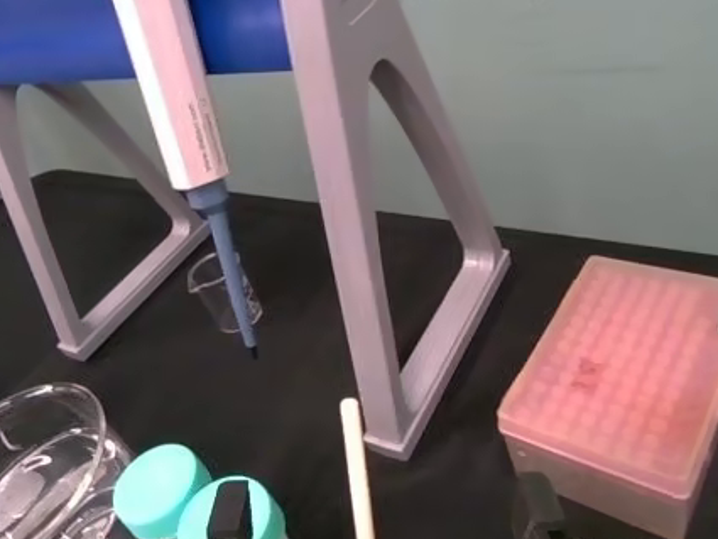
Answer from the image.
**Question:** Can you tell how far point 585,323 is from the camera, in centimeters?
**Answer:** About 33.2 centimeters.

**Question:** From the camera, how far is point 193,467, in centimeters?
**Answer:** Roughly 24.7 centimeters from the viewpoint.

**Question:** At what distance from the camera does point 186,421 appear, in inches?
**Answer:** 17.2 inches from the camera.

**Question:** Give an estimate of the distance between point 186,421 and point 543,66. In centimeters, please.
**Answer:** I'd say 50.9 centimeters.

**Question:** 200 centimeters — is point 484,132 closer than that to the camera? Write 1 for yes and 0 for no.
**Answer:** 1

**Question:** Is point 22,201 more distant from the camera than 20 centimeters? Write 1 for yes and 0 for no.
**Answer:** 1

